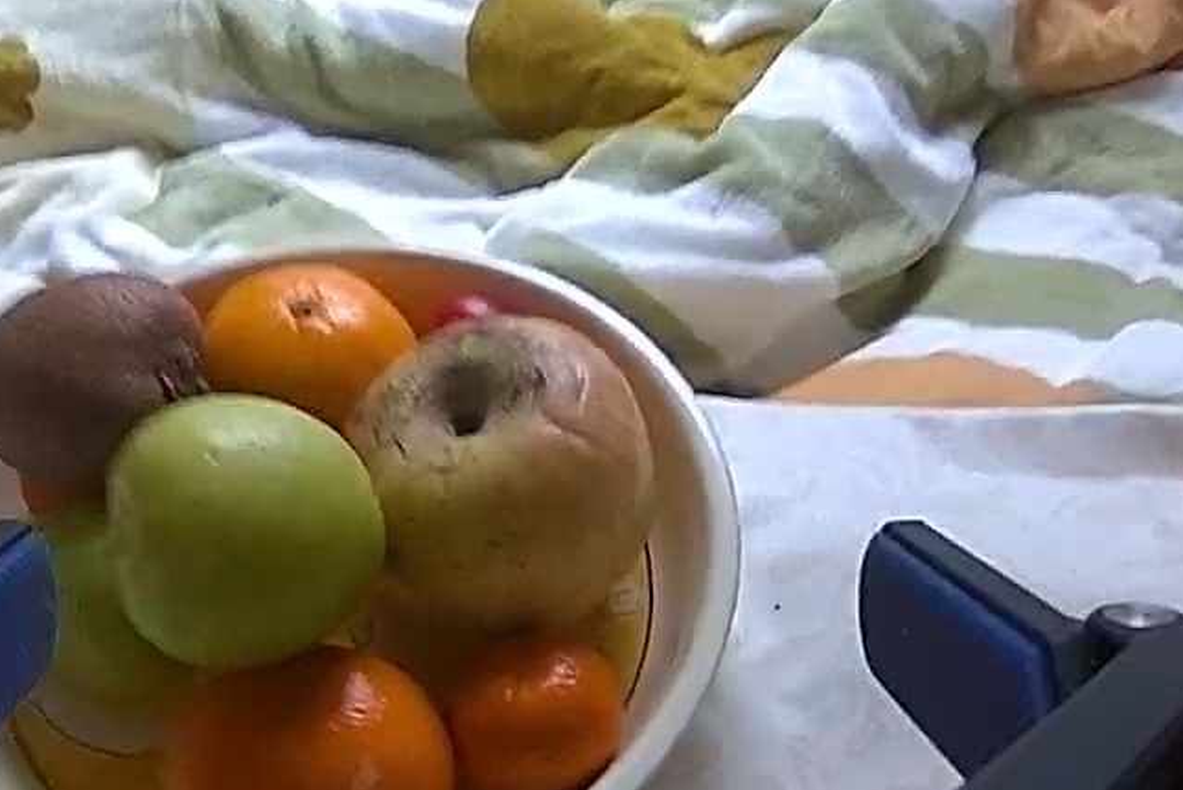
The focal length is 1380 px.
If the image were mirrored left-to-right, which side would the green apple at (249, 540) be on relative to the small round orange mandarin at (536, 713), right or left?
Right.
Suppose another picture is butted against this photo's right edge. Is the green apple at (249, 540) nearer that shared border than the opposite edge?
No.
